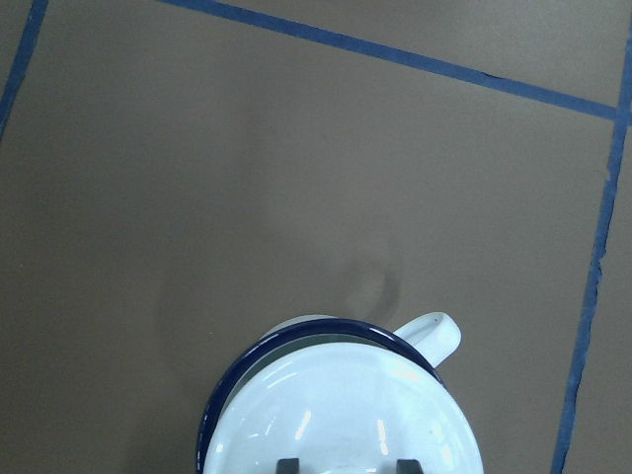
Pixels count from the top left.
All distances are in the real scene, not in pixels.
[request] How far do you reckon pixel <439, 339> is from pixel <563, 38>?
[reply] 9.3in
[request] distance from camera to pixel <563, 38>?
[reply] 12.5in
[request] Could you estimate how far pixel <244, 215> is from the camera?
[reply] 11.6in
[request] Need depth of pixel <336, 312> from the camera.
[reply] 11.5in
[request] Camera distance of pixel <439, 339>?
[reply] 8.9in
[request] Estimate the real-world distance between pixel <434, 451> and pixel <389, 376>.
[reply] 1.1in
